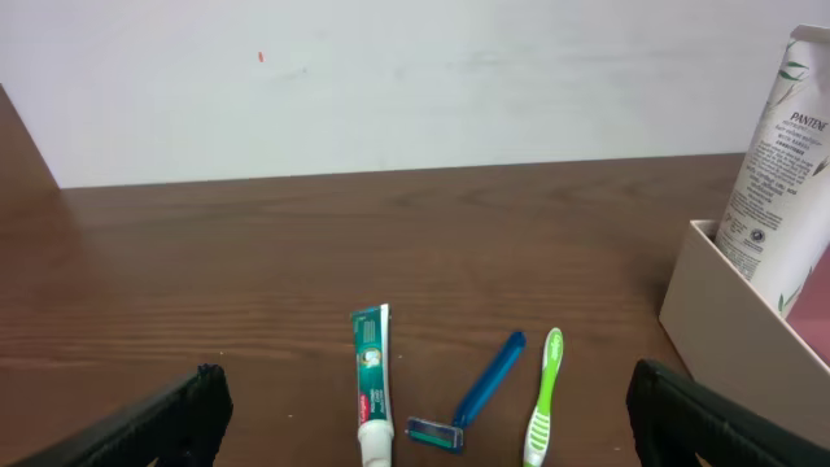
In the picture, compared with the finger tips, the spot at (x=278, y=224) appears higher.
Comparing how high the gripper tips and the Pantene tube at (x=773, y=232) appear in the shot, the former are lower.
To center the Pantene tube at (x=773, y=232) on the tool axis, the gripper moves 197 millimetres right and 28 millimetres down.
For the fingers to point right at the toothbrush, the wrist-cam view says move down.
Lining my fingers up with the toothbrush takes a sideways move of 72 millimetres right.
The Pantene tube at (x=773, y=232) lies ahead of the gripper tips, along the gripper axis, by 137 millimetres.
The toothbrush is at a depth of 250 millimetres.
